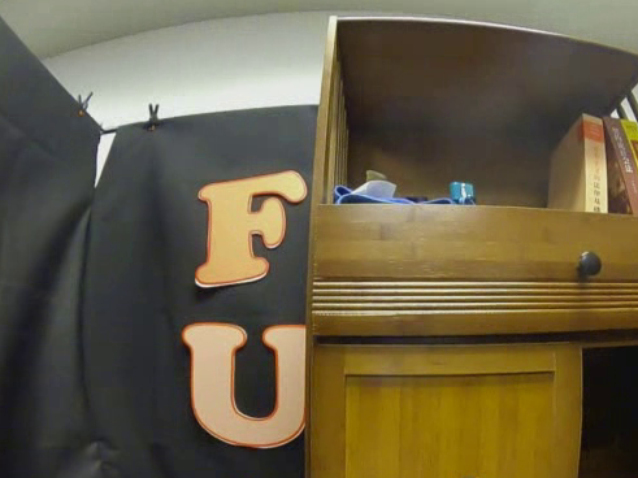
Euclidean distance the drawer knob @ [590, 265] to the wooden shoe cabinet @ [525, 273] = 7.1 cm
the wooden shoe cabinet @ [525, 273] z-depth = 37.8 cm
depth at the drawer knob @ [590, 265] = 35.4 cm
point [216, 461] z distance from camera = 79.4 cm
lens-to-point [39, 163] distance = 83.9 cm
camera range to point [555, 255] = 38.2 cm
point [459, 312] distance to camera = 37.2 cm
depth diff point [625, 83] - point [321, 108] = 9.5 cm
